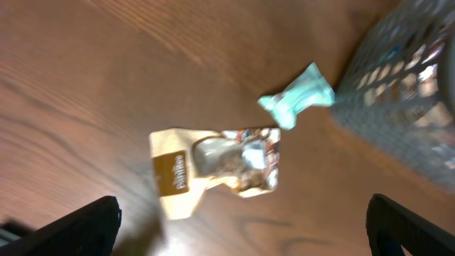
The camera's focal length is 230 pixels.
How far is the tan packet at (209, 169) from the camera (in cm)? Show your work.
True size ≈ 21.4 cm
Edges: (155, 176), (277, 161)
Apparent size = √((277 − 155)² + (176 − 161)²) = 123 px
Depth = focal length × true size / apparent size = 230 × 21.4 / 123 = 40.0 cm
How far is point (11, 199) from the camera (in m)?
0.377
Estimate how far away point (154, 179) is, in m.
0.406
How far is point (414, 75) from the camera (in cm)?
22.9
